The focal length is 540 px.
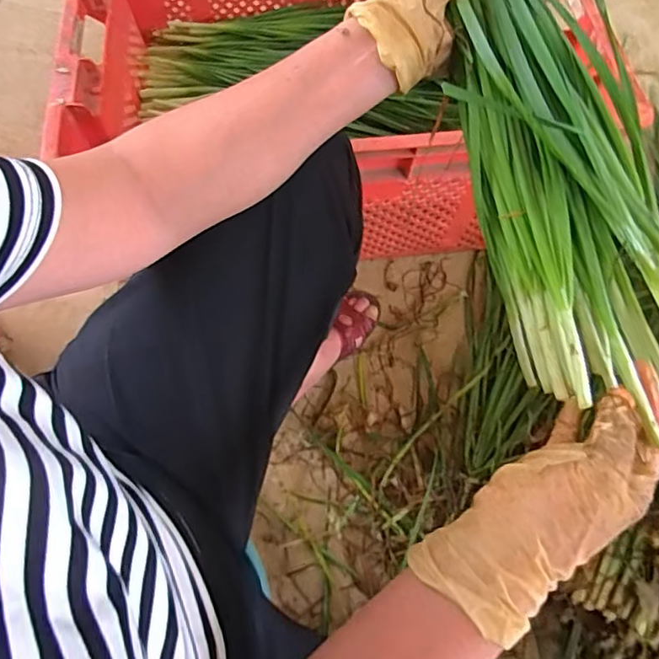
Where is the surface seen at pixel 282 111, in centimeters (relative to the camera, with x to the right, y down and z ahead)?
(-3.0, -13.9, 32.2)

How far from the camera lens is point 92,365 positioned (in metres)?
0.401

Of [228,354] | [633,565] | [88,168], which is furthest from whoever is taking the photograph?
[633,565]

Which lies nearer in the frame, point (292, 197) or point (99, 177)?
point (99, 177)

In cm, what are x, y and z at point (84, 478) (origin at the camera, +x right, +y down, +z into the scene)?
(-11.7, 6.7, 26.1)

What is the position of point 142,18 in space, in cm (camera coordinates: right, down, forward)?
(-29.4, -49.0, 75.5)

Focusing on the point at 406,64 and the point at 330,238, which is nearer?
the point at 406,64

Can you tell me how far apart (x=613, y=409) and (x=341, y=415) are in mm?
438

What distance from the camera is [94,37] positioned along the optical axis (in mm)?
556

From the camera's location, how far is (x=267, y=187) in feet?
1.148

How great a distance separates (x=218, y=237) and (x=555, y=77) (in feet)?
0.780

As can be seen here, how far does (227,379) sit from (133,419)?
7.4 cm

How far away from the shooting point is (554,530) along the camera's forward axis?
327mm

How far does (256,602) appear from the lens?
0.438m

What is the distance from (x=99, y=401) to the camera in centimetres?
40.0

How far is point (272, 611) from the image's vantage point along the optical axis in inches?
17.60

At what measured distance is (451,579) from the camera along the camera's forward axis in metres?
0.337

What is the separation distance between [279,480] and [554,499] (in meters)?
0.443

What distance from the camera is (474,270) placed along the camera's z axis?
0.827 m

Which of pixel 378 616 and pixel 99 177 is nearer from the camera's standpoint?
pixel 99 177

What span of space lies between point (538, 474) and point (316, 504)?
1.344 feet

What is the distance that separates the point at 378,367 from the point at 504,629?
460 mm

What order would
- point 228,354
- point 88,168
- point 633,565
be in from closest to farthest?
point 88,168 → point 228,354 → point 633,565
